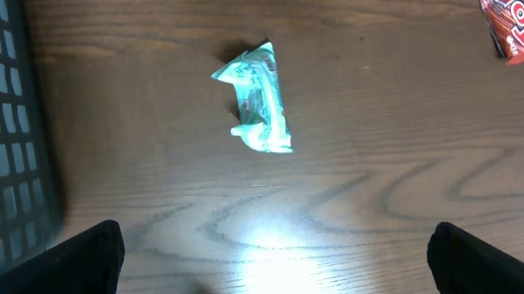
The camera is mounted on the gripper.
side-to-side offset of the small teal packet from fingertips
Use millimetres. Reply in plain English.
That's 27 mm left.
how much further does the gripper need to advance to be level with the small teal packet
Use millimetres. Reply in plain English.
282 mm in the pointing direction.
